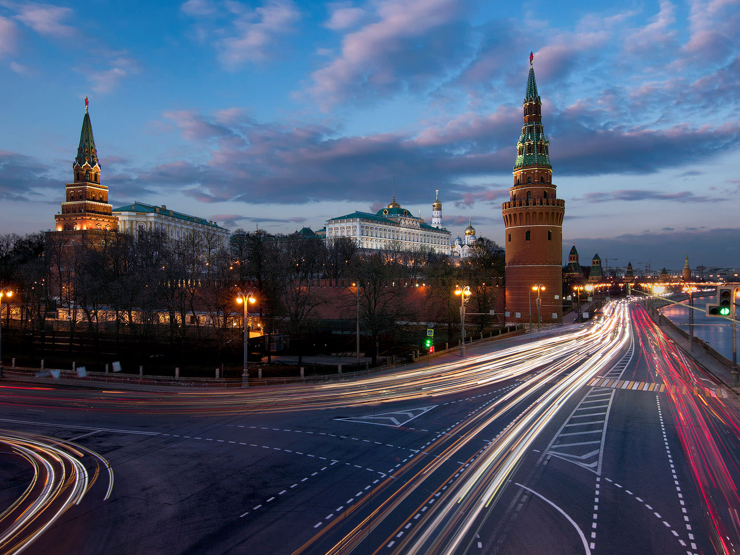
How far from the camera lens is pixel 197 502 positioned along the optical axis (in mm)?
12172

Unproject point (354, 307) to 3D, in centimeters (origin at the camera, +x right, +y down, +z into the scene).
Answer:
(-169, 343, 5551)

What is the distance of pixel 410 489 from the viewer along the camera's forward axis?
41.1ft

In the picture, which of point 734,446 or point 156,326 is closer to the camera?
point 734,446

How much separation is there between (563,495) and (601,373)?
19565 mm

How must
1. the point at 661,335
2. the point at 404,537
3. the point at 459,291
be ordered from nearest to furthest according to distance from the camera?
the point at 404,537 → the point at 459,291 → the point at 661,335

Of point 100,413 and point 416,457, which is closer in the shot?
point 416,457

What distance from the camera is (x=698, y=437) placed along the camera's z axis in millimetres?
16638

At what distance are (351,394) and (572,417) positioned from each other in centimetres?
1047

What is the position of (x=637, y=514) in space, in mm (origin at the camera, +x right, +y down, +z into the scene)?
(6095, 5397, 11130)

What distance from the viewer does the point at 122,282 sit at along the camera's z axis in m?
40.1

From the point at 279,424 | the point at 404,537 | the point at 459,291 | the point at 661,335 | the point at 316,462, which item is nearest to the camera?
the point at 404,537

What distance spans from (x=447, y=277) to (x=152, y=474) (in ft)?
148

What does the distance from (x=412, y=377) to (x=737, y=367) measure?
21.4 m

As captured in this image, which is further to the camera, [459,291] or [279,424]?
[459,291]

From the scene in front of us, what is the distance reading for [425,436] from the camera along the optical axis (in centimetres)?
1703

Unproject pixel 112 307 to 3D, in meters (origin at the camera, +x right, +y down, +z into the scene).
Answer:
(-24.23, 2.82, 46.83)

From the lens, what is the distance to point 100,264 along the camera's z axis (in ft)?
145

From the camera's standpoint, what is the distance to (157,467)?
14.6 meters

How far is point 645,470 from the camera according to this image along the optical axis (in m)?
13.7

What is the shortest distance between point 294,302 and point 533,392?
26478 mm

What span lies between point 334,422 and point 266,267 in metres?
28.5

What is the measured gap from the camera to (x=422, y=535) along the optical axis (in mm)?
10262
